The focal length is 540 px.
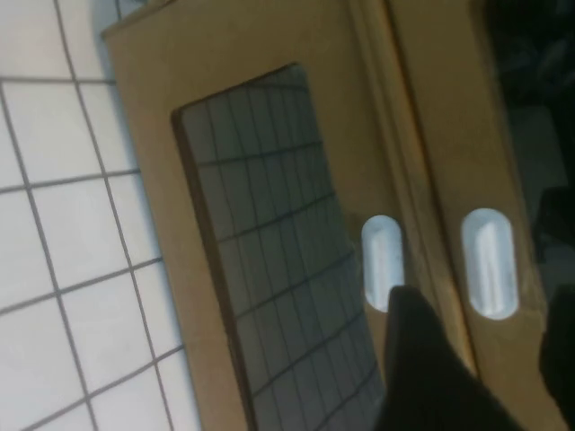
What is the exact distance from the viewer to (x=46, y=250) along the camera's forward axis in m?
0.246

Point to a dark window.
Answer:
(269, 241)

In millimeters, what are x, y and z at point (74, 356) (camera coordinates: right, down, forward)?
(-92, 61, 245)

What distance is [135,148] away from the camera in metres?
0.285

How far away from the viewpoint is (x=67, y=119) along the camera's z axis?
270 millimetres

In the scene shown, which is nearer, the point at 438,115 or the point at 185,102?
the point at 438,115

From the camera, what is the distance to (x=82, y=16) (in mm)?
291

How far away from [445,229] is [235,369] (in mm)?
131

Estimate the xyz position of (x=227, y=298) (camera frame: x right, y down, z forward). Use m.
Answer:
(-0.026, 0.038, 0.270)

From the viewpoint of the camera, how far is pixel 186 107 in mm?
264

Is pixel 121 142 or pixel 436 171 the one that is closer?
pixel 436 171

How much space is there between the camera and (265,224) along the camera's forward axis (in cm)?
26.0

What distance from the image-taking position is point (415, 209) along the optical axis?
19.8 centimetres

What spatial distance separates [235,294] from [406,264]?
9.7cm

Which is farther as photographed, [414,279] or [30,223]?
[30,223]

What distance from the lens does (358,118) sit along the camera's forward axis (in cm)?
20.7

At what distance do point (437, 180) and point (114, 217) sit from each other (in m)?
0.165

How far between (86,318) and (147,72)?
0.123 m
